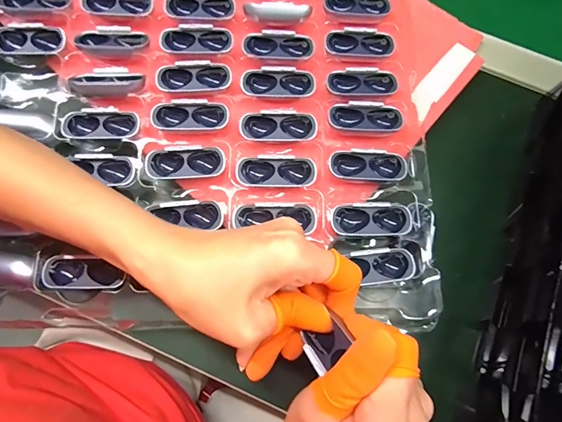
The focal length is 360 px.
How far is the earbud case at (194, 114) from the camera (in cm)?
29.2
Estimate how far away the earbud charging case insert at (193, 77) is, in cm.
30.0
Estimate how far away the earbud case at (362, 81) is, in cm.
30.6
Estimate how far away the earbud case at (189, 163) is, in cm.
28.4
